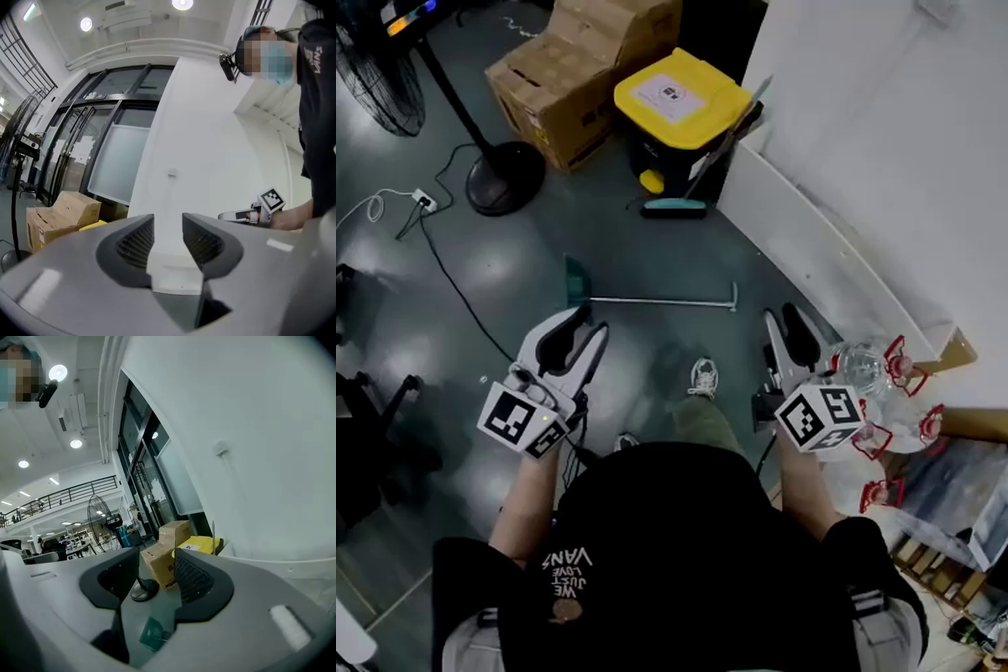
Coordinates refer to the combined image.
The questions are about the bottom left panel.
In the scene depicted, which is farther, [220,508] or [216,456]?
[220,508]

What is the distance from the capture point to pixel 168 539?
53.56 inches

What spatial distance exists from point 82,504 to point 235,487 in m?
5.76

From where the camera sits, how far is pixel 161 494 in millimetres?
2211

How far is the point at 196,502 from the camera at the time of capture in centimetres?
147.9

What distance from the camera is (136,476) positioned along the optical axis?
3.11 metres

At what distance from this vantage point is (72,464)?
12.296 feet

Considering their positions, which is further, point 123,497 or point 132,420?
point 123,497

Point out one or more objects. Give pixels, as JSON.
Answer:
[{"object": "teal pan", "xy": [154, 633]}]

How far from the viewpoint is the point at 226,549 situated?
2.475ft

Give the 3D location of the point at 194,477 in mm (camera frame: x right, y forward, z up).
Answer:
(251, 908, 247)

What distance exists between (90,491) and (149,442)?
14.096ft

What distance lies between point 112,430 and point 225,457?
4377 millimetres

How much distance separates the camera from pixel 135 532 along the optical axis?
354.8cm

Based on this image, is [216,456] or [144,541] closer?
[216,456]

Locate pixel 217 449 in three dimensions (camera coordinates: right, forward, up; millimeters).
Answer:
(368, 639, 392)

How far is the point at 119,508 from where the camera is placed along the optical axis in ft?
16.24

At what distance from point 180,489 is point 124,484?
331.3 cm
